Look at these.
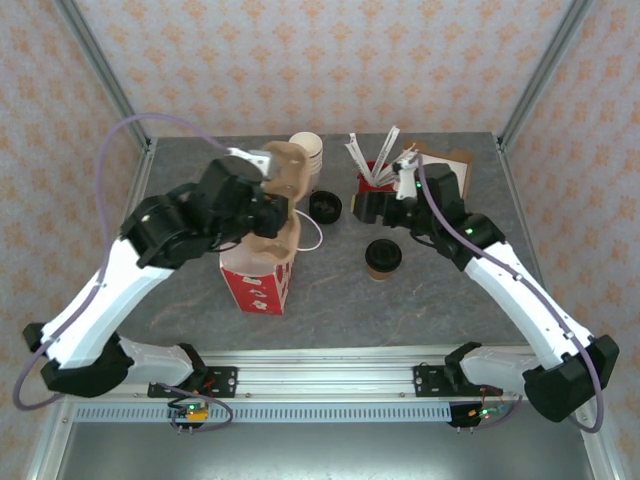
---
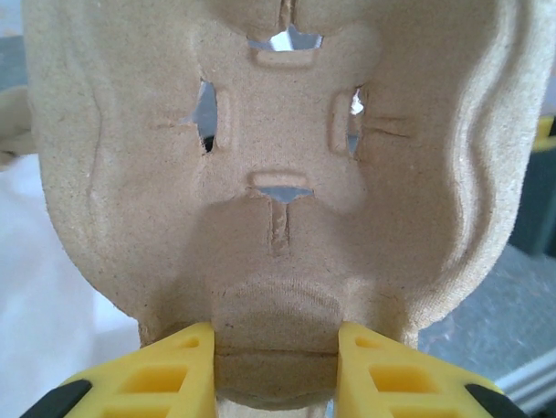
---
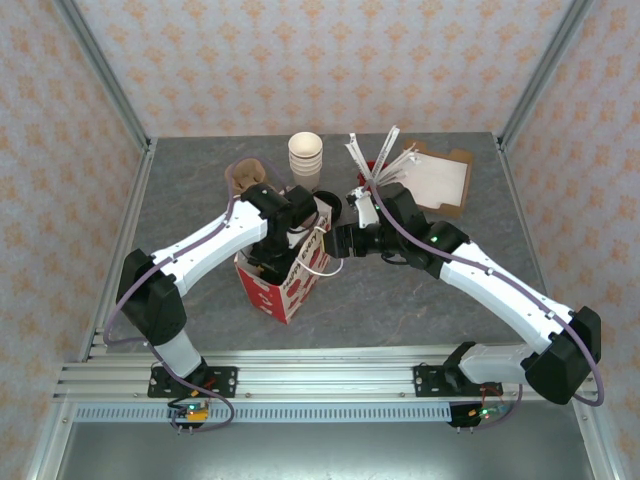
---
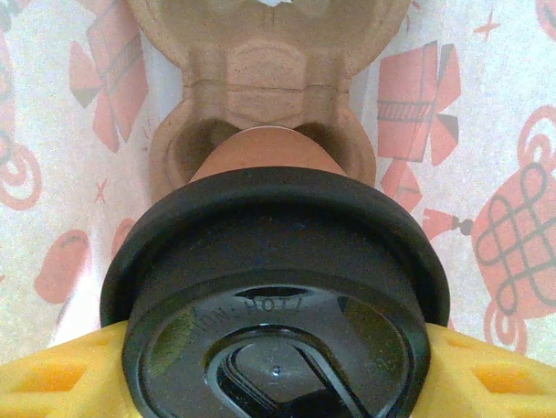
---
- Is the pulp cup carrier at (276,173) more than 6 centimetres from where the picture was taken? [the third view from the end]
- yes
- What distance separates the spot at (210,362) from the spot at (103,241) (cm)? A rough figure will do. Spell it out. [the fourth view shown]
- eight centimetres
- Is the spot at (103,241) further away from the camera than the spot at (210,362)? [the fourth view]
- yes
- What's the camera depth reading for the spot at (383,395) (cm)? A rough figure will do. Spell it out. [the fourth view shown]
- eight centimetres
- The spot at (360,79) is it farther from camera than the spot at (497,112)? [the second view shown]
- yes
